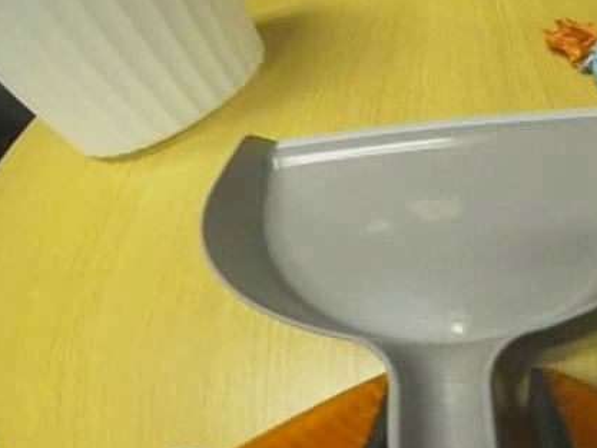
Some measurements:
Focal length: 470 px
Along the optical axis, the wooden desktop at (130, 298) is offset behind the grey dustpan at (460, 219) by 5.6 cm.
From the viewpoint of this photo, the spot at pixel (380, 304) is 17.2 cm away.
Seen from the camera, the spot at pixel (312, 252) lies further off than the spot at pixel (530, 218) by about 3.2 cm.
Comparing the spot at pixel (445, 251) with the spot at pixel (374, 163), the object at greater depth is the spot at pixel (374, 163).
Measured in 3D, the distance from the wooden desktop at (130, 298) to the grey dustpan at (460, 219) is 17.8 cm.
